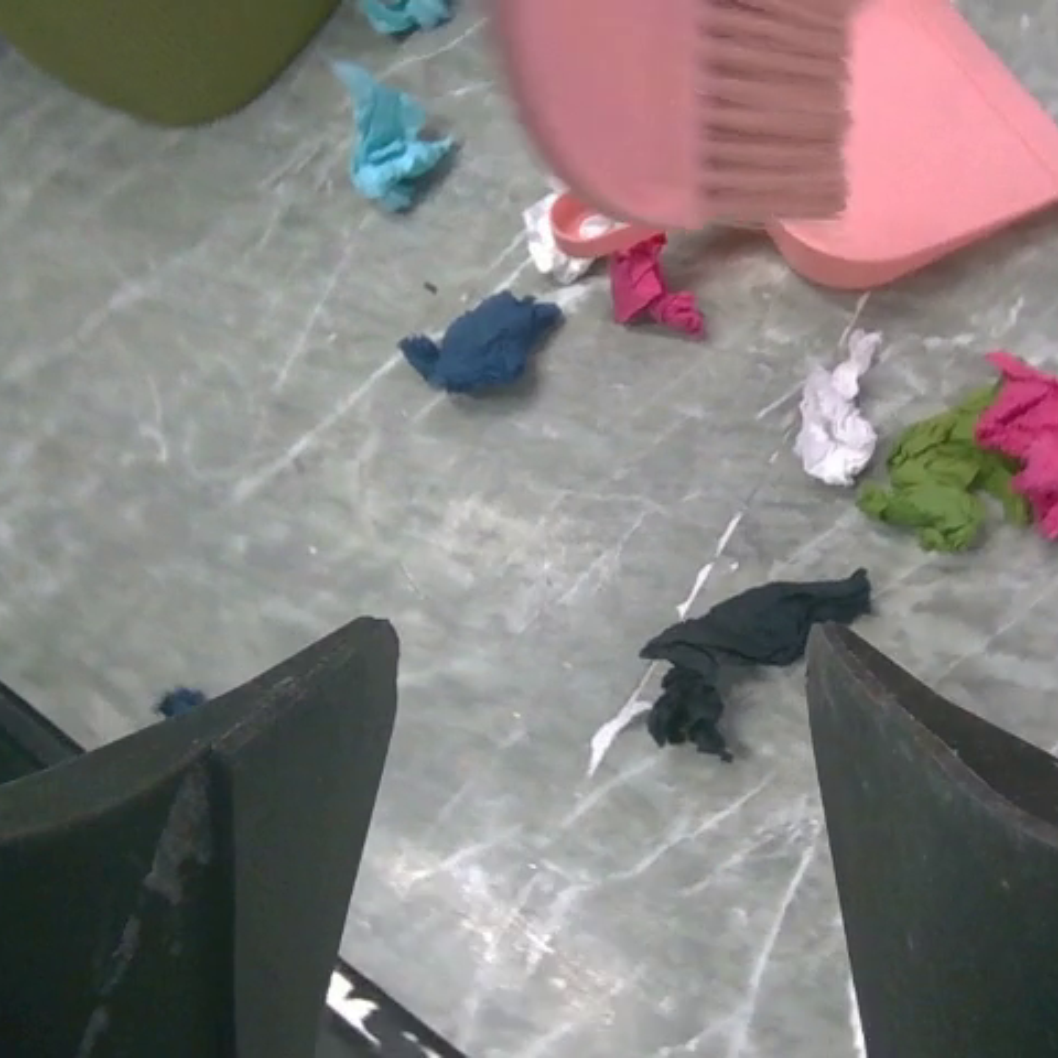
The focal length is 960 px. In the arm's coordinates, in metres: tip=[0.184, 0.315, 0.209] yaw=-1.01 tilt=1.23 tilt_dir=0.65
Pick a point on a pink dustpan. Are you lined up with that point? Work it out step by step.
Pink dustpan: pixel (962, 159)
Going straight down, the gripper lands at: (750, 769)
Gap right in the image ≈ 0.095 m
Gap up in the image ≈ 0.237 m
Image right, in the arm's axes = (cos(yaw), sin(yaw)) = (cos(-1.01), sin(-1.01)) = (0.532, -0.847)
Image up, in the arm's axes = (-sin(yaw), cos(yaw)) = (0.847, 0.532)
Move = gap right * image right + gap up * image up = 0.095 * (0.532, -0.847) + 0.237 * (0.847, 0.532) = (0.251, 0.046) m
Goal = tip + move = (0.184, 0.315) + (0.251, 0.046) = (0.435, 0.361) m
Distance to move = sqrt(0.251^2 + 0.046^2) = 0.255 m
Lined up (within 0.02 m)? 0.255 >= 0.02, so no
